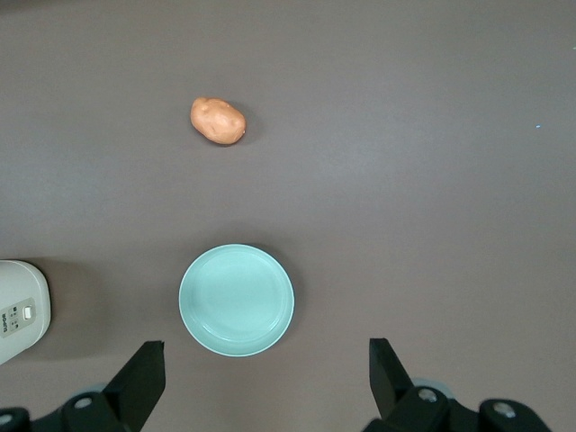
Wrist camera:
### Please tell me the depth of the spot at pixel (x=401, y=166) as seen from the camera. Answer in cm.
About 60.1 cm.

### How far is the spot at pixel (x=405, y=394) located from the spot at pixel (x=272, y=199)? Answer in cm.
About 52.0 cm.

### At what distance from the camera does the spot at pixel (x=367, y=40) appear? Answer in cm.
About 58.5 cm.

